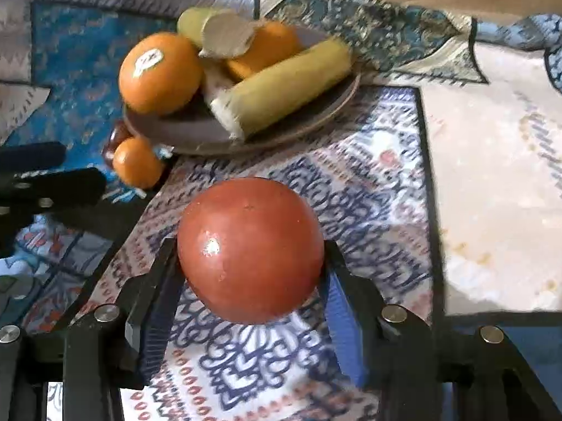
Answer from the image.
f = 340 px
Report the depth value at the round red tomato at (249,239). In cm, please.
Around 9.1 centimetres.
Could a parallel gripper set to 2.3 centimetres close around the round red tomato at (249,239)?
No
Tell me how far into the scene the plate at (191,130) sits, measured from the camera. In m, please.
The depth is 0.247 metres.
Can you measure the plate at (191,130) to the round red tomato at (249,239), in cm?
I'd say 16.8 centimetres.
